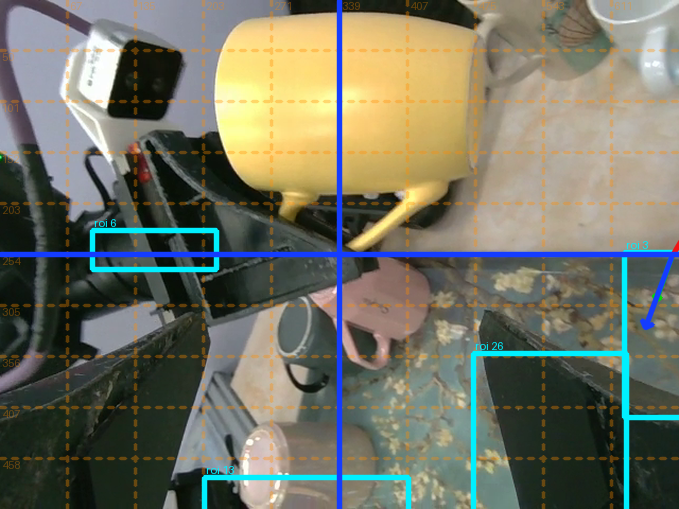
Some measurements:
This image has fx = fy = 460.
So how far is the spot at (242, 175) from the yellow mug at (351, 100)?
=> ~6.1 cm
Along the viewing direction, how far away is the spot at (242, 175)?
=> ~20.4 cm
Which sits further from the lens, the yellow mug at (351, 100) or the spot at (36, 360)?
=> The spot at (36, 360)
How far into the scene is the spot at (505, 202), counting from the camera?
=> ~45.2 cm
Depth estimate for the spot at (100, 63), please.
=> ~22.7 cm
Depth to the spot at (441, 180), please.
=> ~18.6 cm
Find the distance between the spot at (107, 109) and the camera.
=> ~23.3 cm
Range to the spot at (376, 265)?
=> ~23.0 cm
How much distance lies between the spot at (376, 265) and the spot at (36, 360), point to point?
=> ~19.7 cm
